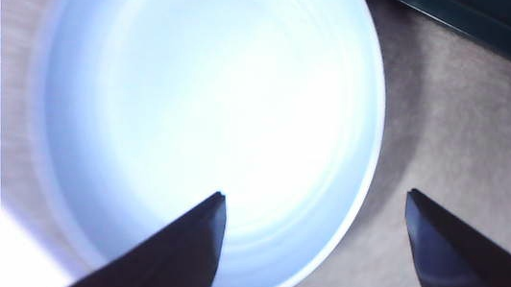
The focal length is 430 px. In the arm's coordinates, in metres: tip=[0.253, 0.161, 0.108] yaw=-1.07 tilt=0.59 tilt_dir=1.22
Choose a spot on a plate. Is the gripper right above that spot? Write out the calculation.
Plate: at (212, 59)
Where the gripper would land: (371, 183)
Gap right in the image: about -0.092 m
Gap up in the image: about 0.057 m
Image right, in the arm's axes = (cos(yaw), sin(yaw)) = (cos(-1.07), sin(-1.07)) = (0.480, -0.877)
Image up, in the arm's axes = (-sin(yaw), cos(yaw)) = (0.877, 0.480)
Move = gap right * image right + gap up * image up = -0.092 * (0.480, -0.877) + 0.057 * (0.877, 0.480) = (0.006, 0.108) m
New position = tip + move = (0.253, 0.161) + (0.006, 0.108) = (0.259, 0.269) m
Distance to move = sqrt(0.006^2 + 0.108^2) = 0.108 m
Lined up (within 0.02 m)? 0.108 >= 0.02, so no
